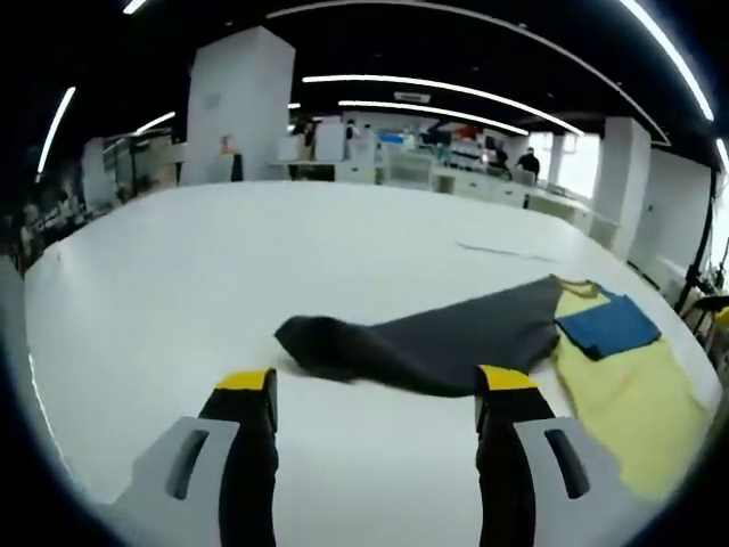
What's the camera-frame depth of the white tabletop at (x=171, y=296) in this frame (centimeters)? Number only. 24.1
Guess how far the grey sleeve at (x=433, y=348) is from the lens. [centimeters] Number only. 21.8
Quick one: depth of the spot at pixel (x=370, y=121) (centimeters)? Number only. 535.9
